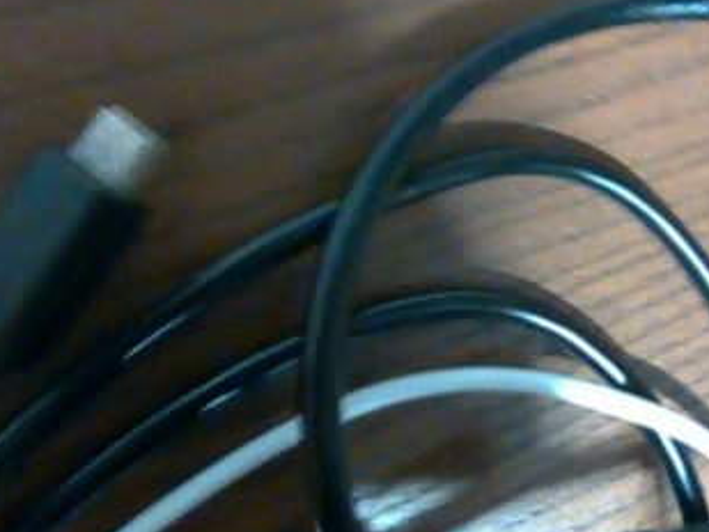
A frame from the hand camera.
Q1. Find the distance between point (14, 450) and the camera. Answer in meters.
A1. The camera is separated from point (14, 450) by 0.085 meters.

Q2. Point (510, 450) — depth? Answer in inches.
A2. From the viewpoint of this photo, point (510, 450) is 4.1 inches away.

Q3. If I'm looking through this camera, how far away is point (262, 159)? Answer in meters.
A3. The range from the camera to point (262, 159) is 0.090 meters.

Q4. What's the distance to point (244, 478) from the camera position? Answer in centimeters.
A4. The camera sees point (244, 478) at a depth of 9.5 centimeters.

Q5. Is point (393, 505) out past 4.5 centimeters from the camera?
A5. yes

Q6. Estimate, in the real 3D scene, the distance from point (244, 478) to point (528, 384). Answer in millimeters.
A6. Straight-line distance, point (244, 478) to point (528, 384): 39 millimeters.

